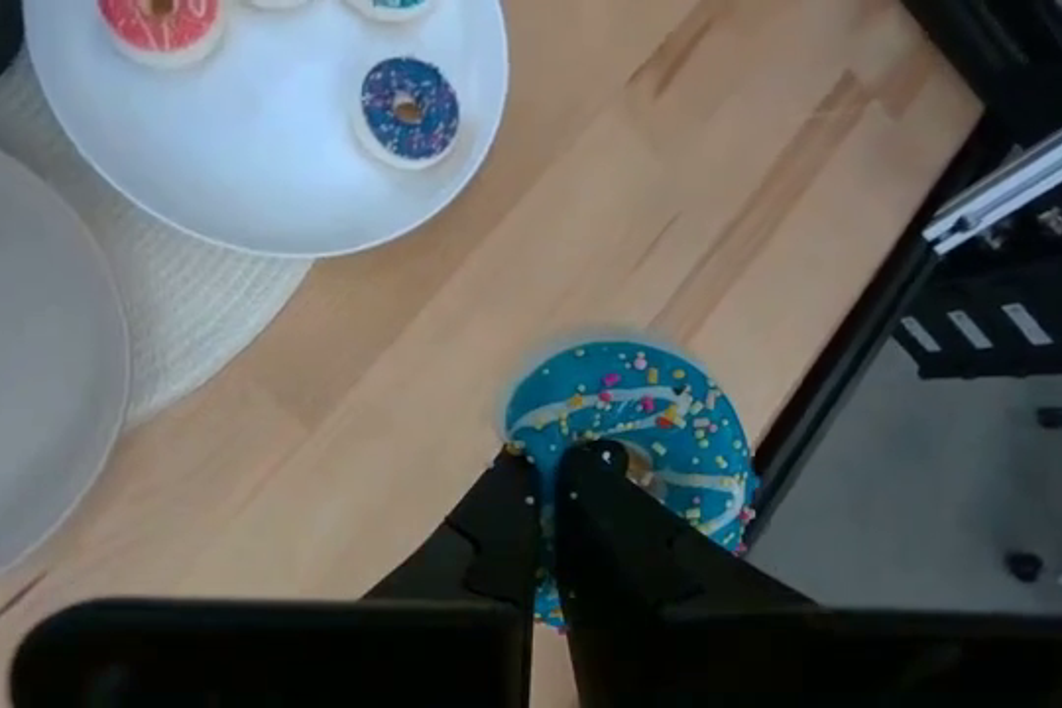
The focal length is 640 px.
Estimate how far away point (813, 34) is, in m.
0.380
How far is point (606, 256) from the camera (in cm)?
33.1
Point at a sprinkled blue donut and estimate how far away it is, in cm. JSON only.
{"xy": [406, 79], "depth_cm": 28.2}
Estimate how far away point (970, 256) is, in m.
0.513
